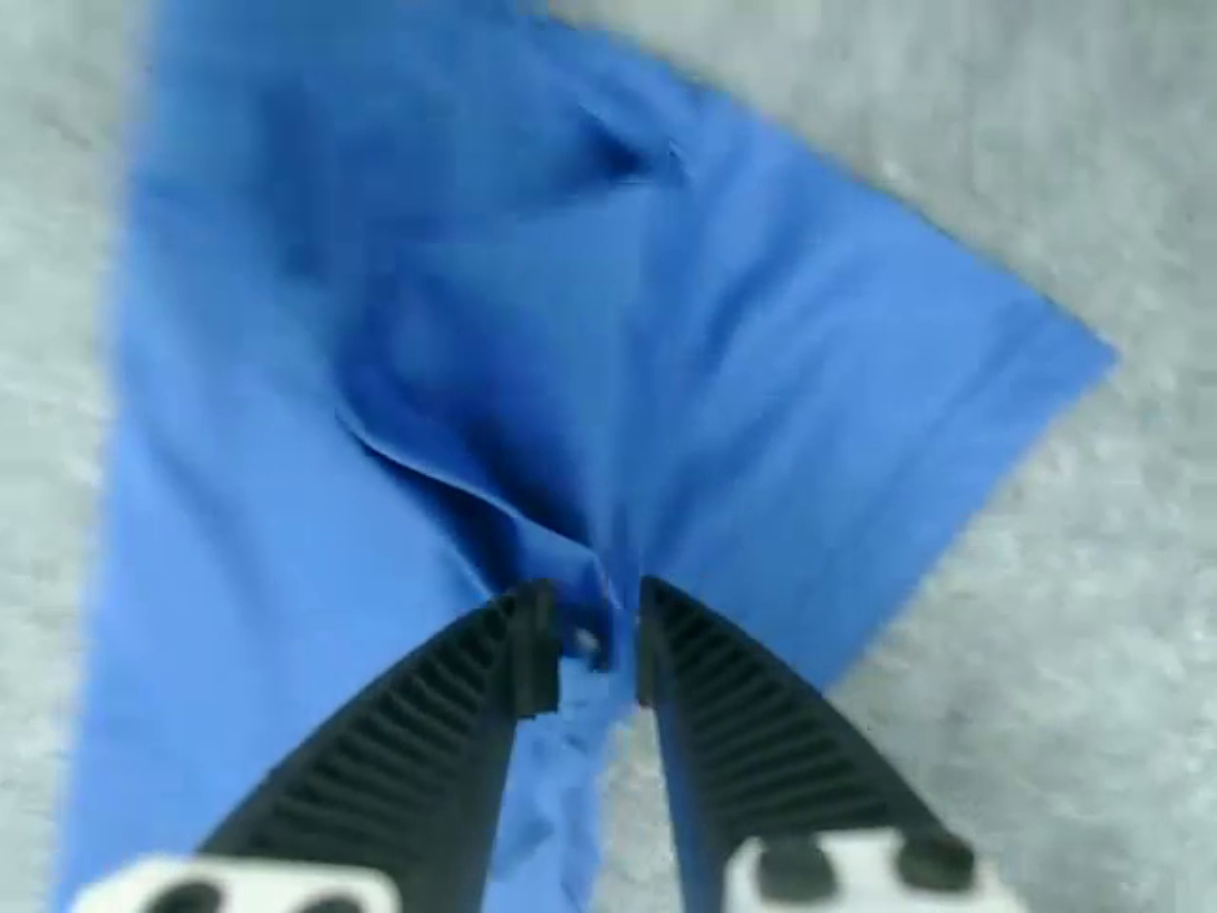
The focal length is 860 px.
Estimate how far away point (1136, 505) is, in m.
0.191
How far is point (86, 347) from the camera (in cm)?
20.3
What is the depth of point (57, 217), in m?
0.196
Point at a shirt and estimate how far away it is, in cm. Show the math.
Pixel: (799, 381)
Edges: (109, 437), (958, 527)
Span in the image = √((958 - 109)² + (527 - 437)²) = 854 px
Physical span ≈ 20.1 cm
Depth = focal length × physical span / span in the image = 860 × 20.1 / 854 = 20.2 cm
